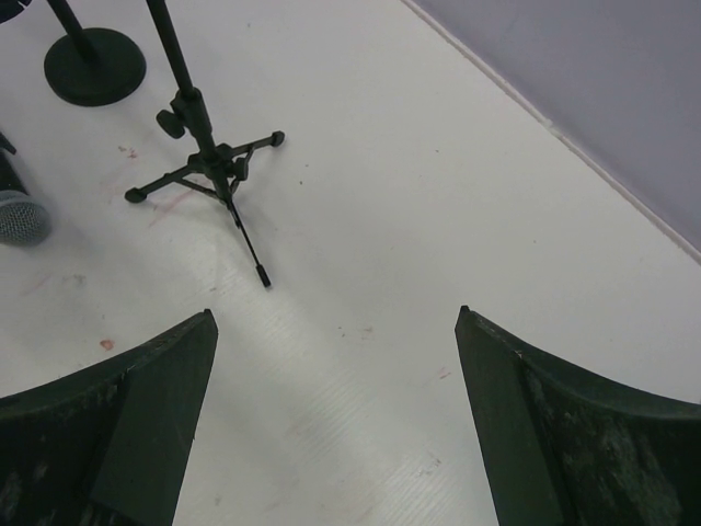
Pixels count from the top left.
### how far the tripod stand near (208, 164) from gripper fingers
11.0 in

